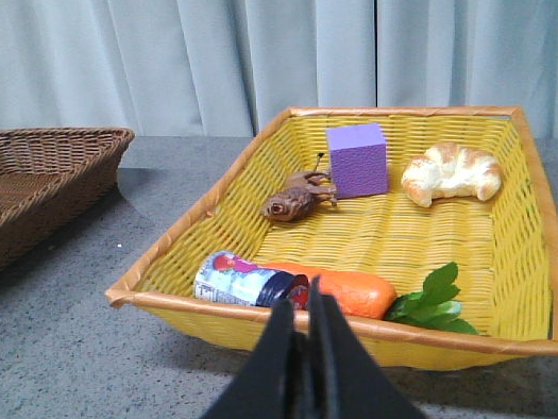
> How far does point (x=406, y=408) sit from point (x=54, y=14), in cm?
90.7 cm
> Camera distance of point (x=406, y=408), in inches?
2.9 in
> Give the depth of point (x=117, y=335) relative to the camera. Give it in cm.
42.2 cm
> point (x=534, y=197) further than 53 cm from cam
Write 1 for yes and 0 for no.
0
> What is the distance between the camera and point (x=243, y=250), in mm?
488 mm
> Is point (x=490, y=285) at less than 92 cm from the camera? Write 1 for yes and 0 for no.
1
